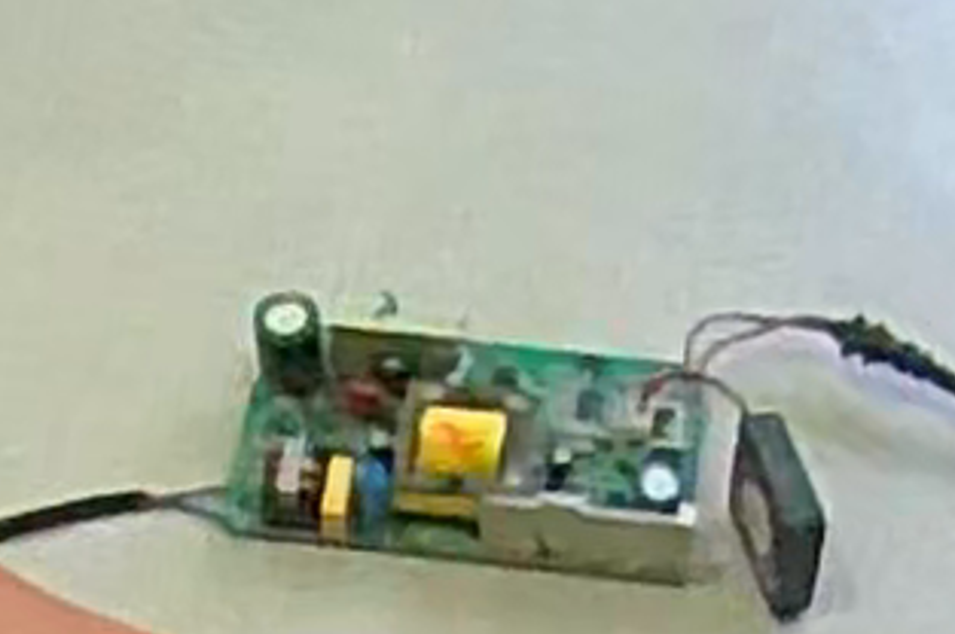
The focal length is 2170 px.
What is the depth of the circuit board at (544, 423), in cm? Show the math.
Edges: (241, 413), (705, 497)
Physical size ≈ 12.7 cm
Size in pixels = √((705 - 241)² + (497 - 413)²) = 472 px
Distance from the camera = focal length · physical size / size in pixels = 2170 · 12.7 / 472 = 58.4 cm
